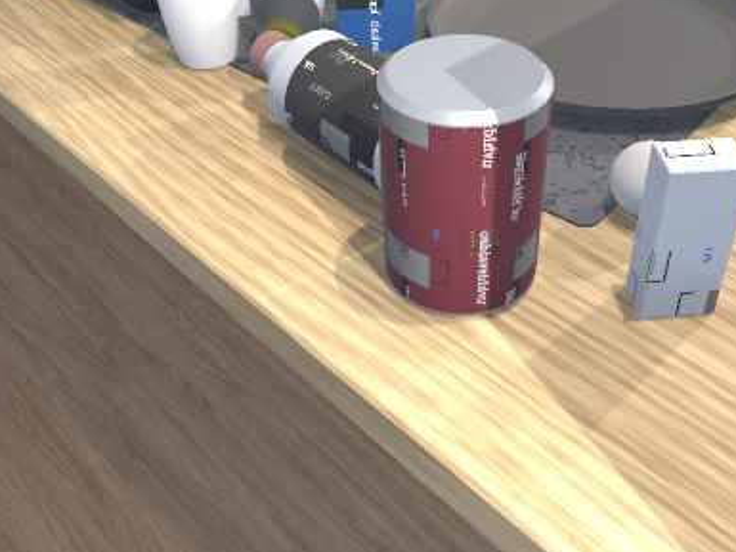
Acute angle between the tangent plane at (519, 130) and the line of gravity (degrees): 0°
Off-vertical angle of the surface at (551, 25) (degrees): 90°
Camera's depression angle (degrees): 43°
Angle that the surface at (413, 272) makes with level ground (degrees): 90°
